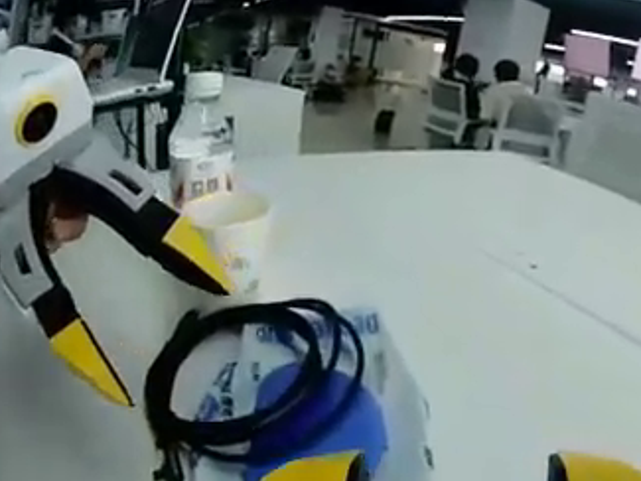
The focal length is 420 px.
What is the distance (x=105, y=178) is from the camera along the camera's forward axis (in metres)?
0.23

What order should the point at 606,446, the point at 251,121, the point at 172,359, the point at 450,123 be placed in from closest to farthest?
the point at 606,446, the point at 172,359, the point at 251,121, the point at 450,123

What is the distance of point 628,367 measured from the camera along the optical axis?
10.42 inches

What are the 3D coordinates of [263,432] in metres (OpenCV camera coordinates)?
(-0.036, 0.100, 0.208)

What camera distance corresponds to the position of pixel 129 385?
257 mm

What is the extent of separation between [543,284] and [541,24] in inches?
216.61

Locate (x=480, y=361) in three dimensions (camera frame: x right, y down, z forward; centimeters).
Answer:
(11.6, 9.1, 28.4)

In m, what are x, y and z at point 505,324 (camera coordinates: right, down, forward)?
(0.158, 0.073, 0.329)

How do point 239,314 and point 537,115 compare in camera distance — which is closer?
point 239,314

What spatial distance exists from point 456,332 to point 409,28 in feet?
18.66

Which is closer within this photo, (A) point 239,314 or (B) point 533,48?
(A) point 239,314

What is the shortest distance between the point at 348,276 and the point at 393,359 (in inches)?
5.78

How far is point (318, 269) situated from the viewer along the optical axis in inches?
16.12

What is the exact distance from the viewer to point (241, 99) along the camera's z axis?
2.11 metres

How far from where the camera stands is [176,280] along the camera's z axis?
0.38 meters

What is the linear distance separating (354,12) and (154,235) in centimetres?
574.4

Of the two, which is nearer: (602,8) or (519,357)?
(519,357)

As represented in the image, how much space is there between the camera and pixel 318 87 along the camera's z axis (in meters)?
5.32

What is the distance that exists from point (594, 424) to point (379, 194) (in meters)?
0.47

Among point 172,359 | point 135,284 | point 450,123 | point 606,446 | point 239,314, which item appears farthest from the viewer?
point 450,123

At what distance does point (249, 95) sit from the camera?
6.956 ft

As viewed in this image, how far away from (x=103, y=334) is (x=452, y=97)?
11.743 ft

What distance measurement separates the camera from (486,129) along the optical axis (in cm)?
318.6
